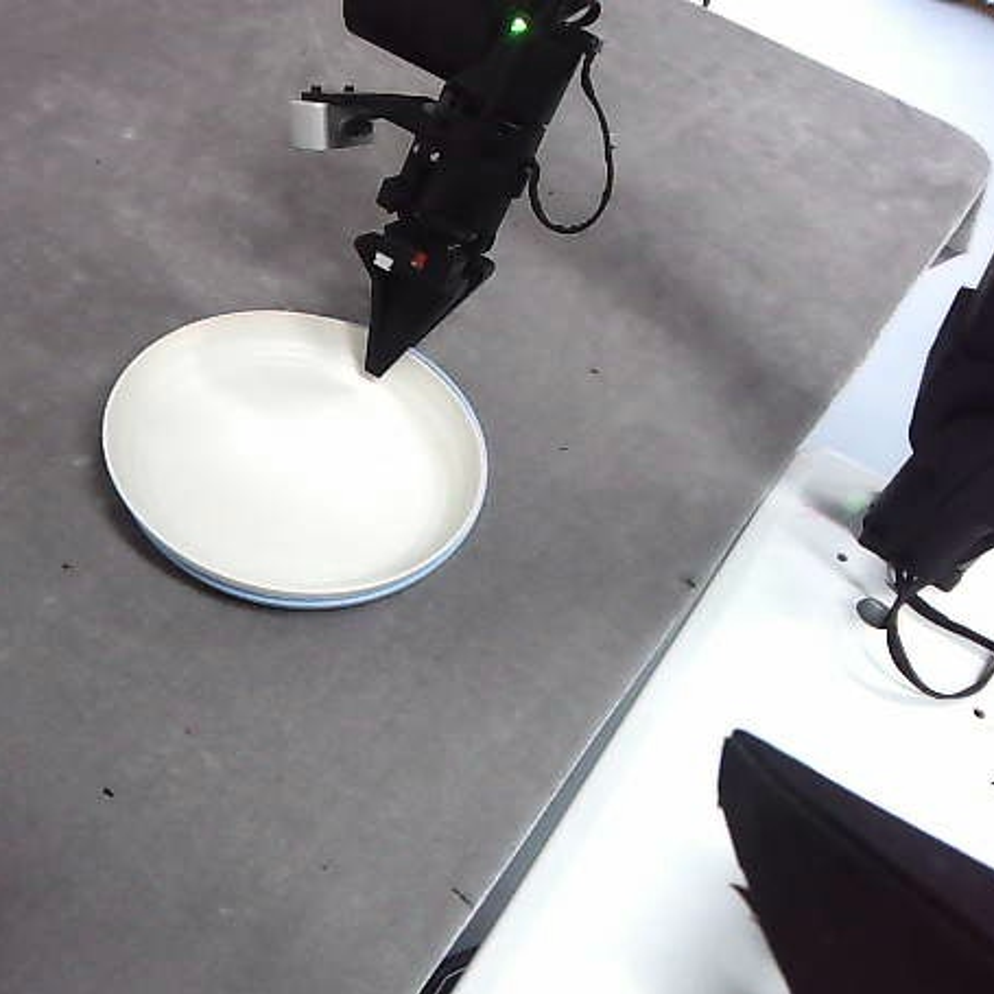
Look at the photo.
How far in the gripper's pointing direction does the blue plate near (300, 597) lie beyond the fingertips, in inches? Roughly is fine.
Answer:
13 inches
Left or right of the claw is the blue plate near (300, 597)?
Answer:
left
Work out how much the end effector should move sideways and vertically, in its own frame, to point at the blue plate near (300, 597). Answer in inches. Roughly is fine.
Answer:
1 inch to the left, then 5 inches down
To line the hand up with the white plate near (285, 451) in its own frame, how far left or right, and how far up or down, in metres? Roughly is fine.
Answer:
0.04 metres to the left, then 0.08 metres down
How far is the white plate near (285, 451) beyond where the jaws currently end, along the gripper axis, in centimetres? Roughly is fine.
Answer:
42 centimetres
